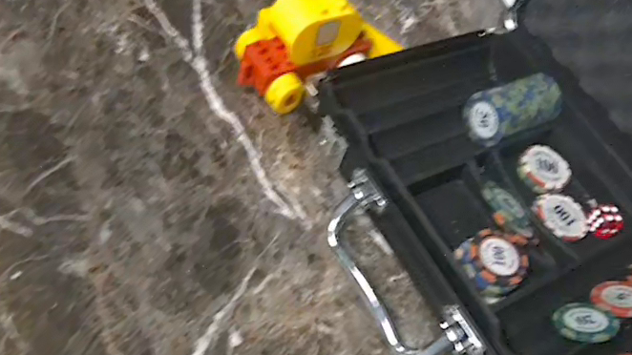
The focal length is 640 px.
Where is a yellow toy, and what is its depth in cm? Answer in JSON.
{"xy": [306, 34], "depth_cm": 44.6}
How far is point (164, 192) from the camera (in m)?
0.414
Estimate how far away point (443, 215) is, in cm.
45.0
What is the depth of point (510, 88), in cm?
48.6
